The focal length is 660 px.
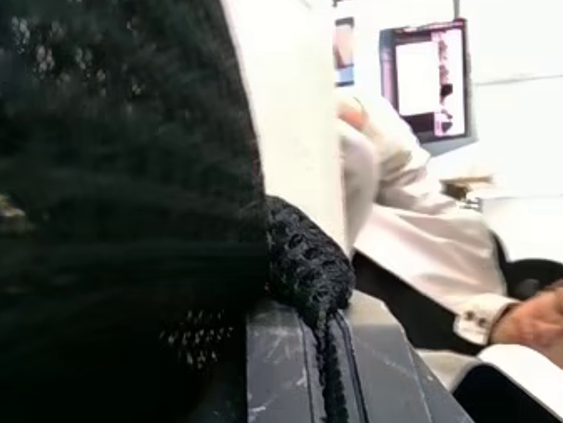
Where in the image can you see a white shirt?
(423, 236)

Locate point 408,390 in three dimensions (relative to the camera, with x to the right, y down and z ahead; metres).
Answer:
(0.013, 0.019, 0.070)

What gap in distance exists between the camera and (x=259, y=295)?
0.290ft

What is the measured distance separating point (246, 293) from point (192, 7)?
0.04m

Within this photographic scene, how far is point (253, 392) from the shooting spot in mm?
67

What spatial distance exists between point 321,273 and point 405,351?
0.053 feet

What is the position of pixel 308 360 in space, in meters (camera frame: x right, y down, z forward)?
(0.003, 0.017, 0.073)

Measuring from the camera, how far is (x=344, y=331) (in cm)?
7.8

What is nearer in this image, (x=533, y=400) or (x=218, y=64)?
(x=218, y=64)

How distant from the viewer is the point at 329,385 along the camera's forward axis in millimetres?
72

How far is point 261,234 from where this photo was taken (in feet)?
0.29

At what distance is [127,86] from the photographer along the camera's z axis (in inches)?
2.76

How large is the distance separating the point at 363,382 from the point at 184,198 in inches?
1.13

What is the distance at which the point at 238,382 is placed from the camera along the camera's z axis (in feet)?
0.23

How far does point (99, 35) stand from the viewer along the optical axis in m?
0.07
